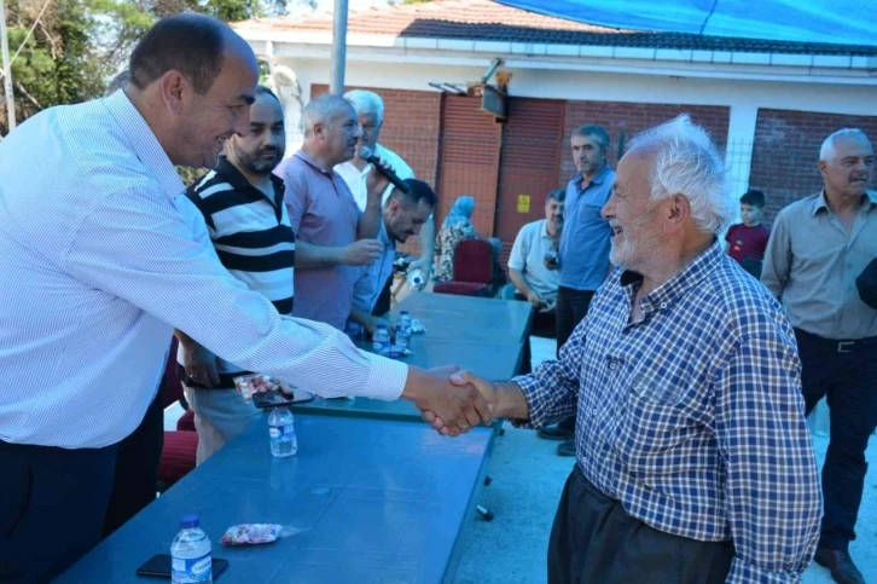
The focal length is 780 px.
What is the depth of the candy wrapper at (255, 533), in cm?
177.1
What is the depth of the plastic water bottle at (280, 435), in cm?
233.8
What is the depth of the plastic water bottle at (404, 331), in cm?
395.2
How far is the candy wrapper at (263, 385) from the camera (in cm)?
246.9
